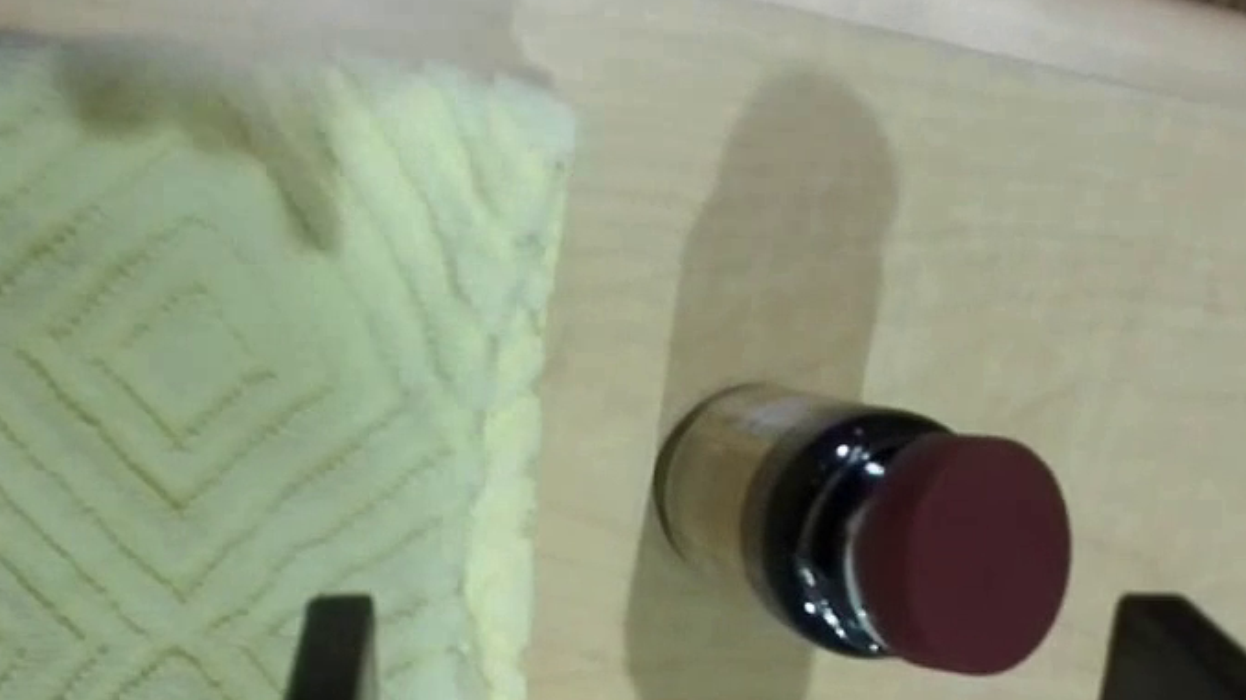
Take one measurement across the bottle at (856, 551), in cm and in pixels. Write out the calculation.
Physical size: about 4.3 cm
Edges: (837, 651), (883, 411)
Size in the image = sqrt((883 - 837)^2 + (651 - 411)^2) = 244 px
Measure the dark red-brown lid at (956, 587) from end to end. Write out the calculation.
Physical size: about 3.8 cm
Edges: (948, 671), (972, 436)
Size in the image = sqrt((972 - 948)^2 + (671 - 436)^2) = 236 px
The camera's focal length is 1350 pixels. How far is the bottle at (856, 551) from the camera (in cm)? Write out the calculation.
Depth = focal length * physical size / size in the image = 1350 * 4.3 / 244 = 23.8 cm
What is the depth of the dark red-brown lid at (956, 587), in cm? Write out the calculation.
Depth = focal length * physical size / size in the image = 1350 * 3.8 / 236 = 21.7 cm
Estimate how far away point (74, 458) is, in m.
0.234
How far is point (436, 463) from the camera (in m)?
0.229
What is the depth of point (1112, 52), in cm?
31.0
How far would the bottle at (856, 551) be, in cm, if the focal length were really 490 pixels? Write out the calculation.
Depth = focal length * physical size / size in the image = 490 * 4.3 / 244 = 8.6 cm
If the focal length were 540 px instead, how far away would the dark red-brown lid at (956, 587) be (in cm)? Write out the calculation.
Depth = focal length * physical size / size in the image = 540 * 3.8 / 236 = 8.7 cm
